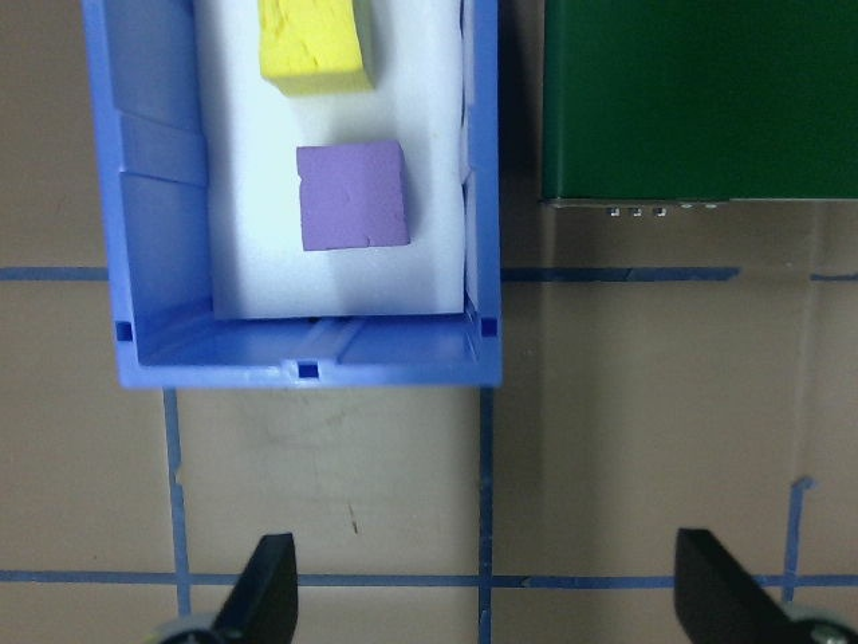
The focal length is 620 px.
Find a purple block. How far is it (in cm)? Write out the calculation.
Position in the image: (353, 191)
Edge pixels: (348, 145), (356, 247)
Size in the image = sqrt((356 - 348)^2 + (247 - 145)^2) = 102 px
True size ≈ 6.1 cm
Depth = focal length * true size / size in the image = 620 * 6.1 / 102 = 37.1 cm
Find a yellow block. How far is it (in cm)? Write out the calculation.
Position in the image: (311, 54)
Edge pixels: (260, 48), (359, 45)
Size in the image = sqrt((359 - 260)^2 + (48 - 45)^2) = 99 px
True size ≈ 5.7 cm
Depth = focal length * true size / size in the image = 620 * 5.7 / 99 = 35.7 cm
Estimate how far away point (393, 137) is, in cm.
41.0
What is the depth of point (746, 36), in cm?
36.0
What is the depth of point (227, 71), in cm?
40.4
